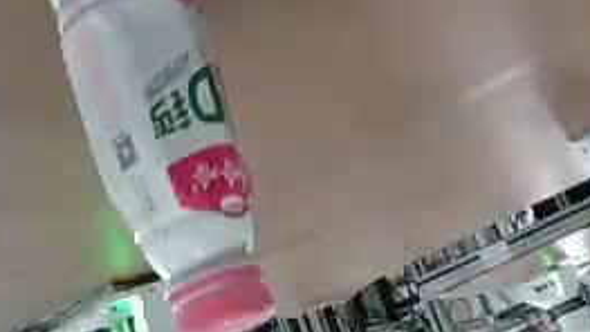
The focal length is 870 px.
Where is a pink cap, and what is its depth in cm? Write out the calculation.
Position in the image: (220, 303)
Opposite edges: (175, 319), (268, 288)
Span in pixels = √((268 − 175)² + (319 − 288)²) = 98 px
Actual span ≈ 3.9 cm
Distance from the camera = focal length × actual span ÷ span in pixels = 870 × 3.9 ÷ 98 = 34.6 cm
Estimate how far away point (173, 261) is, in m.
0.349
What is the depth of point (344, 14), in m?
0.598
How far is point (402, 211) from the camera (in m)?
1.236
